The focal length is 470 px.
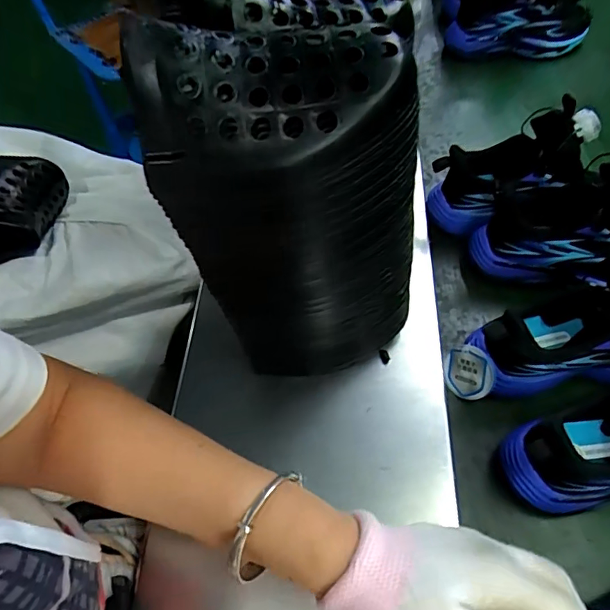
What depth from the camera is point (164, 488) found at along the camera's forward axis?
26.2 cm

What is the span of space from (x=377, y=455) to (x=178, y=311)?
0.309m

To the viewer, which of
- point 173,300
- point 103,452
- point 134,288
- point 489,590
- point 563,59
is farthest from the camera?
point 563,59

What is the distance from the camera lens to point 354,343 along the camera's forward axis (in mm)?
402

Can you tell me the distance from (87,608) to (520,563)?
21.0 cm

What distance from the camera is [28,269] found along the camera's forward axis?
1.667ft

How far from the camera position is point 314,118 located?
9.37 inches

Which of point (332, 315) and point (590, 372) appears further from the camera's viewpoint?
point (590, 372)

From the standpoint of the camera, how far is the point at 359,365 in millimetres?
438

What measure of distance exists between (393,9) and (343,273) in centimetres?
17.7

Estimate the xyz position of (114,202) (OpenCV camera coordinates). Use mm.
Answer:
(-228, -123, 567)

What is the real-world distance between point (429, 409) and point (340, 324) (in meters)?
0.119

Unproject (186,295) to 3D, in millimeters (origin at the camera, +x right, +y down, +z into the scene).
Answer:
(-143, -11, 571)

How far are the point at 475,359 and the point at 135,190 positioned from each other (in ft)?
1.409

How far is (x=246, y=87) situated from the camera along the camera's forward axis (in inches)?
9.38

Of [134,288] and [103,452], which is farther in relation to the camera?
[134,288]

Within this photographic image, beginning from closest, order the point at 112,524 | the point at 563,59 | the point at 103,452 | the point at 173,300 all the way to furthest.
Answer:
1. the point at 103,452
2. the point at 112,524
3. the point at 173,300
4. the point at 563,59

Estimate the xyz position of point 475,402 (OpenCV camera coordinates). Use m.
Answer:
(0.154, 0.089, 0.429)

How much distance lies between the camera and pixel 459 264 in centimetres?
52.2

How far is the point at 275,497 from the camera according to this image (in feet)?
0.835

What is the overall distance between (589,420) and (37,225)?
0.557 metres

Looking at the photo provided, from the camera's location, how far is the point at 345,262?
0.313 metres

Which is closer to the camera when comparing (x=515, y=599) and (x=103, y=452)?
(x=515, y=599)
